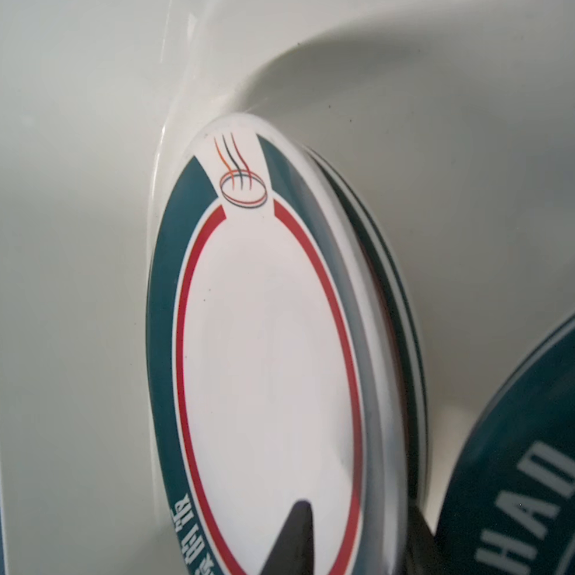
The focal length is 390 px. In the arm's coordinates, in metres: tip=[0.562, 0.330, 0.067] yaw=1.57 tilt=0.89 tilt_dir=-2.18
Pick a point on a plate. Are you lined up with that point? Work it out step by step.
Plate: pixel (275, 376)
Spot straight below the gripper: (361, 507)
Offset right in the picture ≈ -0.050 m
Offset up in the picture ≈ 0.022 m
Picture right, in the arm's axes = (cos(yaw), sin(yaw)) = (cos(1.57), sin(1.57)) = (0.001, 1.000)
Picture up, in the arm's axes = (-sin(yaw), cos(yaw)) = (-1.000, 0.001)
Move = offset right × picture right + offset up × picture up = -0.050 × (0.001, 1.000) + 0.022 × (-1.000, 0.001) = (-0.022, -0.050) m
Goal = tip + move = (0.562, 0.330) + (-0.022, -0.050) = (0.540, 0.280) m
Length of the move = √((-0.022)² + (-0.050)²) = 0.055 m
Lined up (within 0.02 m)? 0.055 ≥ 0.02, so no
